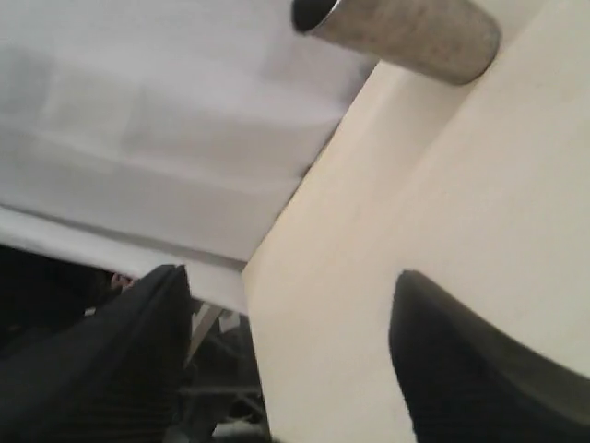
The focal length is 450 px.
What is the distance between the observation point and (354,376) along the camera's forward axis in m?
0.413

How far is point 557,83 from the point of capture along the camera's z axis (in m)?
0.307

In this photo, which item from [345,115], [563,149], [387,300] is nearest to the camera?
[563,149]

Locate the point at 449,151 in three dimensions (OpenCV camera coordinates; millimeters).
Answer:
(130, -41, 378)

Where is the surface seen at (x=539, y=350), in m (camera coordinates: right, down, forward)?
(0.147, 0.089, 0.273)

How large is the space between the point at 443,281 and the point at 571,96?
0.503 ft

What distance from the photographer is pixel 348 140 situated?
0.523 meters

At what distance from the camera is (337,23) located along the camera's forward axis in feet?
0.966

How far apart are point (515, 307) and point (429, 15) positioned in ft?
0.652

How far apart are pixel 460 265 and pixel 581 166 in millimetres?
105

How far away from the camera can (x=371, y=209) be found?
1.488 ft

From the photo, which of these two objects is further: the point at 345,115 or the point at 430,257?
the point at 345,115

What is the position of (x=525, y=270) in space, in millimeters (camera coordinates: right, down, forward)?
(148, 45, 292)

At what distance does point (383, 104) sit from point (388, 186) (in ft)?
0.317

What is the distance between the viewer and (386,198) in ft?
1.428

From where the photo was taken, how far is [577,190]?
0.908 feet

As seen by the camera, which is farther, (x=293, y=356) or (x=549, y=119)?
(x=293, y=356)

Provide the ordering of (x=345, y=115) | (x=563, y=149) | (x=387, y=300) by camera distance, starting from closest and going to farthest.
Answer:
(x=563, y=149) < (x=387, y=300) < (x=345, y=115)

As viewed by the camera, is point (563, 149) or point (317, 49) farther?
point (317, 49)

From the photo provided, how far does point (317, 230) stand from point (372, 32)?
0.276 metres

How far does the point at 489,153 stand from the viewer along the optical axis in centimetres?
34.1

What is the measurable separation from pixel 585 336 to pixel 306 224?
13.68 inches

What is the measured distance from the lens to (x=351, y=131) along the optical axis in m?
0.522
